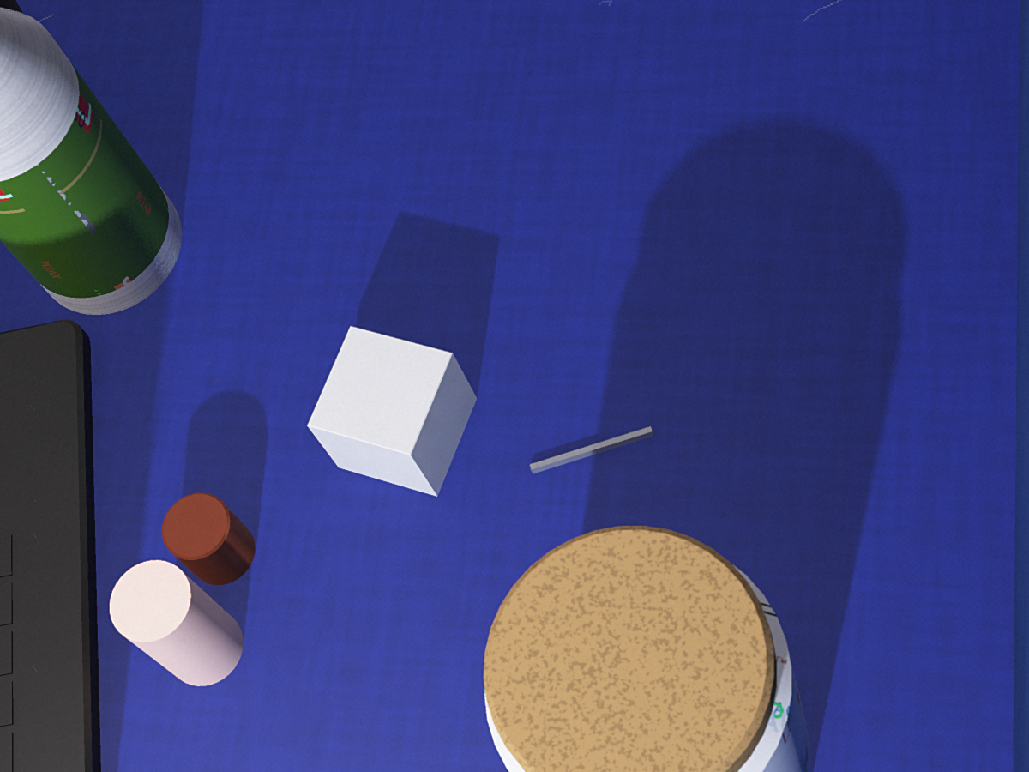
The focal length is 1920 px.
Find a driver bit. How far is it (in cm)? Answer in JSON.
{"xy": [592, 449], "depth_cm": 69.3}
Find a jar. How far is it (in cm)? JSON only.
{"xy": [641, 663], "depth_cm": 53.7}
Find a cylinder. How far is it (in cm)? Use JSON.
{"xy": [208, 539], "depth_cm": 67.9}
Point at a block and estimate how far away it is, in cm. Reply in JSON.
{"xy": [393, 410], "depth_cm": 67.3}
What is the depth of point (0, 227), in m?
0.703
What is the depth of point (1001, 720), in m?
0.628
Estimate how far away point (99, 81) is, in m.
0.812
